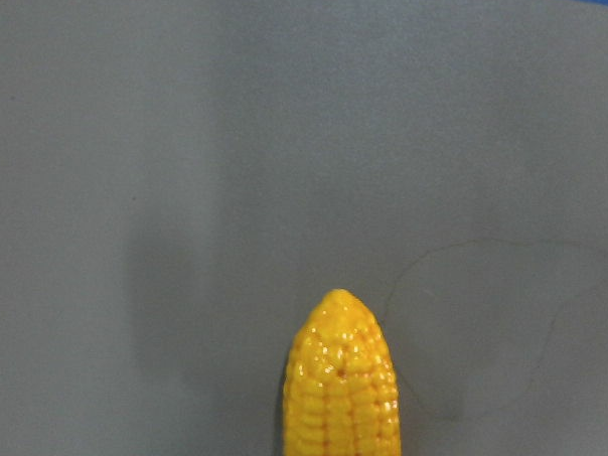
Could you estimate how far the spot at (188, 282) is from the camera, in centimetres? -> 17.6cm
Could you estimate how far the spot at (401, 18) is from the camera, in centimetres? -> 16.5cm
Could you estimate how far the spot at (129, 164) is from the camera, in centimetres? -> 17.2cm
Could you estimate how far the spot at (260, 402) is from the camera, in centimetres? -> 17.9cm
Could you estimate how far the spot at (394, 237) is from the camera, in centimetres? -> 17.2cm
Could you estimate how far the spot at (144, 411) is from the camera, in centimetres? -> 18.1cm
